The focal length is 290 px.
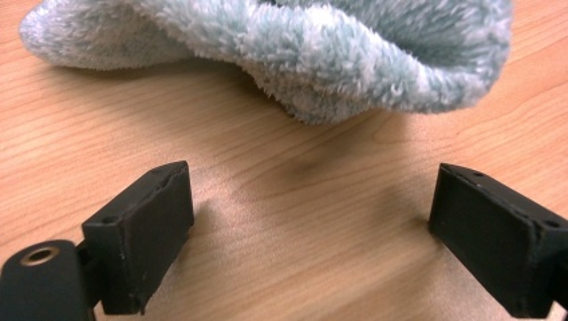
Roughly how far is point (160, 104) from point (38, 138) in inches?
1.82

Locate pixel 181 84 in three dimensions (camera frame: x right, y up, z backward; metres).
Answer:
(-0.044, 0.032, -0.124)

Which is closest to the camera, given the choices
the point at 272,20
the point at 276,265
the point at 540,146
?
the point at 272,20

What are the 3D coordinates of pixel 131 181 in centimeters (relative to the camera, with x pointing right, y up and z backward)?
(-5.3, -0.7, -10.2)

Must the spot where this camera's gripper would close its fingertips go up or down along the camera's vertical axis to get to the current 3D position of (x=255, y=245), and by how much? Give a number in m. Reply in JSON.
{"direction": "down", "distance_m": 0.020}

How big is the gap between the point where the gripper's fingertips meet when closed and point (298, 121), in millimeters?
23

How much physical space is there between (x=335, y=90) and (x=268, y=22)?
0.069 feet

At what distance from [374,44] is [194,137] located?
0.243ft

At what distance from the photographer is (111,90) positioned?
122 mm

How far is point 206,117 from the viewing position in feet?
0.381

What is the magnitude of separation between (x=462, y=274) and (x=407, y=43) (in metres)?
0.071

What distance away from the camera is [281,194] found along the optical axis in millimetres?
100

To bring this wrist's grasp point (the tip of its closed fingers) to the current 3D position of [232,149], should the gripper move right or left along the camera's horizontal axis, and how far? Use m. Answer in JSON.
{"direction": "left", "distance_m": 0.030}

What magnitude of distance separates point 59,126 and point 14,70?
1.69 inches

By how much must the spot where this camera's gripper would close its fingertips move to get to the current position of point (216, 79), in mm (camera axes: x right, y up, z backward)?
(-40, 42, -14)

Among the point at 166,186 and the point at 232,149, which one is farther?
the point at 232,149

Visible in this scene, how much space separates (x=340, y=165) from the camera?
10.6cm

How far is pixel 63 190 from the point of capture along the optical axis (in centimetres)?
10.0

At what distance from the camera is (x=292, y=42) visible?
6.2 centimetres

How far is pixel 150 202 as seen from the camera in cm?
6.7

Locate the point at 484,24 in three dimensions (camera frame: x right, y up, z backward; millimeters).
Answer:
(43, 29, -61)

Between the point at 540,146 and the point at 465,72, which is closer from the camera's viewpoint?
the point at 465,72

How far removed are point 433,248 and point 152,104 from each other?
0.117m

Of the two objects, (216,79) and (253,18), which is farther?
(216,79)

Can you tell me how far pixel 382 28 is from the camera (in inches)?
2.95

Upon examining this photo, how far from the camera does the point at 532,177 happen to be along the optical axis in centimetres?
10.5

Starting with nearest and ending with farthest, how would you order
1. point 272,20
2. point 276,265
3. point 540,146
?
point 272,20, point 276,265, point 540,146
